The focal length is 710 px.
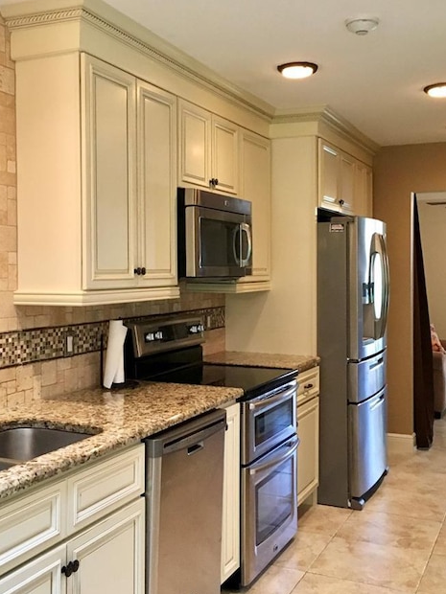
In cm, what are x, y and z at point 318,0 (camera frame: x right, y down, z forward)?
(35, -108, 265)

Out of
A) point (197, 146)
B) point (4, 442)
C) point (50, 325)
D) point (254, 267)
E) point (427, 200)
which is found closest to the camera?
point (4, 442)

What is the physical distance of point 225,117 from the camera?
3.75 m

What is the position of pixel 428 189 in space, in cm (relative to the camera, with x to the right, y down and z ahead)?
(156, -82, 549)

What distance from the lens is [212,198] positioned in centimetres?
340

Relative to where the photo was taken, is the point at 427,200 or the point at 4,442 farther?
the point at 427,200

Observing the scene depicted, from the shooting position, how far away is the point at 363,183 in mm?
5334

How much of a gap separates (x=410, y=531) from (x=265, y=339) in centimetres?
141

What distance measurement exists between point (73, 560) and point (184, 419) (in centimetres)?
72

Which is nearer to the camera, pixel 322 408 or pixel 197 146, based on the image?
pixel 197 146

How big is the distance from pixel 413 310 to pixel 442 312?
11.4 ft

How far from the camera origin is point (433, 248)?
353 inches

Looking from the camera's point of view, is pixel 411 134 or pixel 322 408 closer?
pixel 322 408

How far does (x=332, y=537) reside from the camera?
3.81m

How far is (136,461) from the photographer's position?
231 centimetres

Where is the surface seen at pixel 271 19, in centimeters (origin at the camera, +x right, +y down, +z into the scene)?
(19, -109, 283)

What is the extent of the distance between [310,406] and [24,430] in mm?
2137

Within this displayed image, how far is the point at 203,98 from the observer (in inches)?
137

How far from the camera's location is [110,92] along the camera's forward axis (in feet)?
9.02

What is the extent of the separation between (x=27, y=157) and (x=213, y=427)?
4.13ft

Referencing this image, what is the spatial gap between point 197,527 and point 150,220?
1.27 m

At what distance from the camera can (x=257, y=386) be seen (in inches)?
126

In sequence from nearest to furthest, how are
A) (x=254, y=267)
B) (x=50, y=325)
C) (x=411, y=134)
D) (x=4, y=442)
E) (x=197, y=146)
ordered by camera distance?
(x=4, y=442)
(x=50, y=325)
(x=197, y=146)
(x=254, y=267)
(x=411, y=134)
